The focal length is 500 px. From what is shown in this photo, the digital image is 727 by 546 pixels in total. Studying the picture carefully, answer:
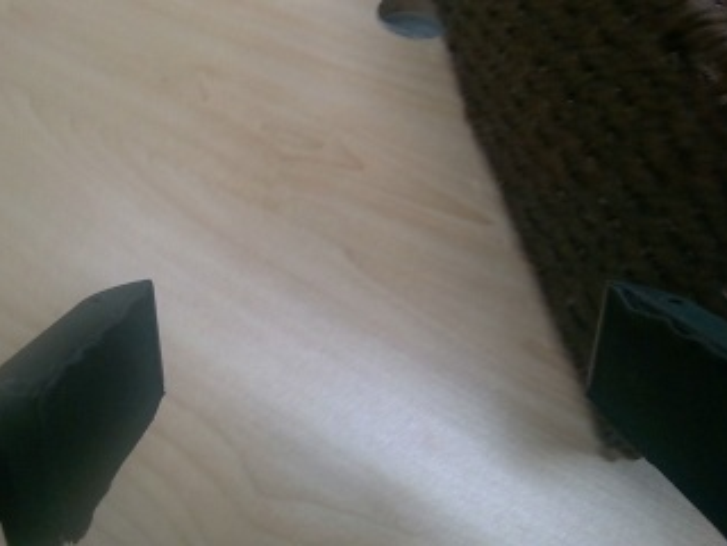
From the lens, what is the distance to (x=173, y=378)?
0.657 feet

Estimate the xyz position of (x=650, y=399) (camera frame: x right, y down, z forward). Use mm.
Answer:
(45, 20, 80)

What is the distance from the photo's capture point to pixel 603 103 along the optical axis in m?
0.18

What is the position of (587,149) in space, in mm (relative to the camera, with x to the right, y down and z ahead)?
(83, -46, 190)

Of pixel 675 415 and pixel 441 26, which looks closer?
pixel 675 415

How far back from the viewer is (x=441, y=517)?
187 mm

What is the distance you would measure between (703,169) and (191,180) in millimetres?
211

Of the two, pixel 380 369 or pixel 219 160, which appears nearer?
pixel 380 369

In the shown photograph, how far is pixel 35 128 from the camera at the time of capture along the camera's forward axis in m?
0.25

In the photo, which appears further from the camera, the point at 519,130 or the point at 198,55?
the point at 198,55

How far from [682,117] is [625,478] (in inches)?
5.36

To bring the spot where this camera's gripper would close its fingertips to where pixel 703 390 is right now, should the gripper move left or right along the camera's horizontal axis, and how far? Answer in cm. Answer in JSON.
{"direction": "right", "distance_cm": 4.6}

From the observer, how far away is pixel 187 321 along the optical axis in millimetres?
212

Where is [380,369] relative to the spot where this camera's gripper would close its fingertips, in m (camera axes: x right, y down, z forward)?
(0.006, 0.035, 0.098)

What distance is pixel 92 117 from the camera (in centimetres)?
26.2

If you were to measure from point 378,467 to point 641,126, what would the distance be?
15.1 centimetres

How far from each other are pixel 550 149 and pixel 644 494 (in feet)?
0.47

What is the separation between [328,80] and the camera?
0.29m

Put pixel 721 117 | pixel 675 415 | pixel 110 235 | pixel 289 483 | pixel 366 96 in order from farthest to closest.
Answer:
pixel 366 96, pixel 110 235, pixel 289 483, pixel 721 117, pixel 675 415

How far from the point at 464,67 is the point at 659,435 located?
249 millimetres

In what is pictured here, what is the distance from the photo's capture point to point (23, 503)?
0.06 meters

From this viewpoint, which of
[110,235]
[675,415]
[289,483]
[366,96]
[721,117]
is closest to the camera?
[675,415]

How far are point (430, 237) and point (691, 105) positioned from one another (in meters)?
0.12

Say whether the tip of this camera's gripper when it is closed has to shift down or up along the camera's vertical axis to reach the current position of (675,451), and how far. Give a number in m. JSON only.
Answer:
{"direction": "down", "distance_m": 0.020}

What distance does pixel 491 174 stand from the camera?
0.27 meters

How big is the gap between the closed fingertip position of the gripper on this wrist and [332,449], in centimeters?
10.3

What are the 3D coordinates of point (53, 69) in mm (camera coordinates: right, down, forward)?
(-182, -119, 276)
